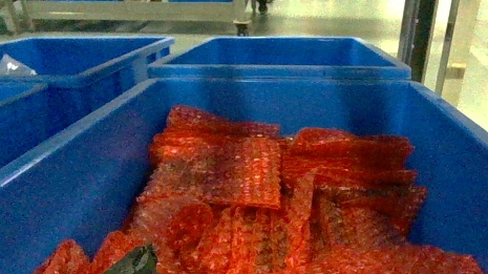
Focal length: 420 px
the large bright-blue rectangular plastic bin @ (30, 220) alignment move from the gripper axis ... left 17.5 cm, down 9.7 cm
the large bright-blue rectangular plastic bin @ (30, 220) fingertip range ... 24.2 cm
